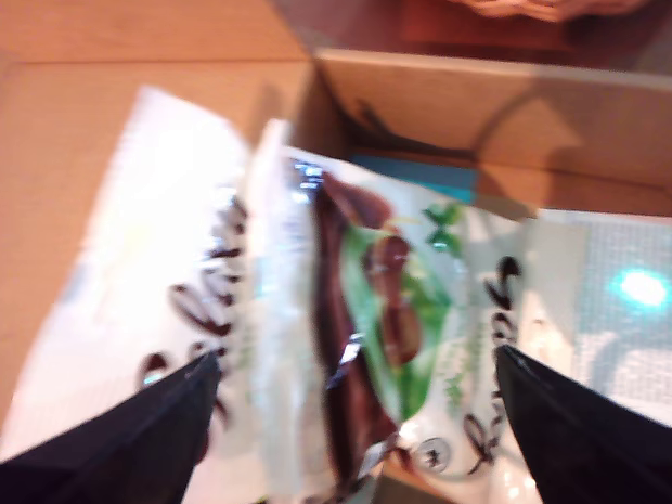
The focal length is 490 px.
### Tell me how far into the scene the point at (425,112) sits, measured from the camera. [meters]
I'd say 0.20 meters.

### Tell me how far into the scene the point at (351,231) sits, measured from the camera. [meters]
I'd say 0.16 meters.

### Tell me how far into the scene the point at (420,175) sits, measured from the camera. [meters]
I'd say 0.24 meters.

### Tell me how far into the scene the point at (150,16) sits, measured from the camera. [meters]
I'd say 0.20 meters.

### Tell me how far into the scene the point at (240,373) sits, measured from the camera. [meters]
I'd say 0.14 meters.

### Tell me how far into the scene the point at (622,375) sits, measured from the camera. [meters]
I'd say 0.18 meters.

